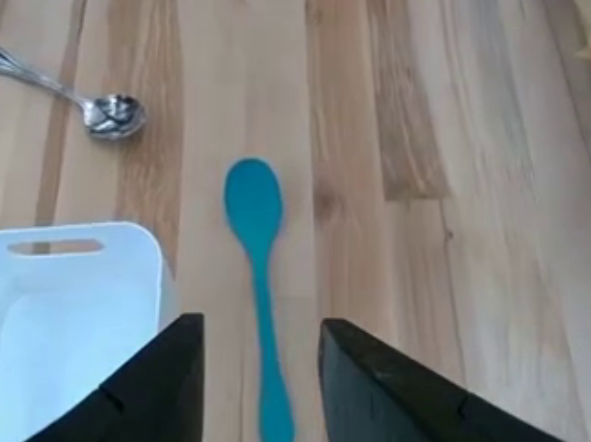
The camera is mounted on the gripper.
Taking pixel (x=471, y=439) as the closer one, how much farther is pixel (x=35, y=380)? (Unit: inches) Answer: 11.1
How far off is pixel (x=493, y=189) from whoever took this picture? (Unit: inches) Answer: 15.0
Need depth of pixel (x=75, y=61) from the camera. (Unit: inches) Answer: 17.8
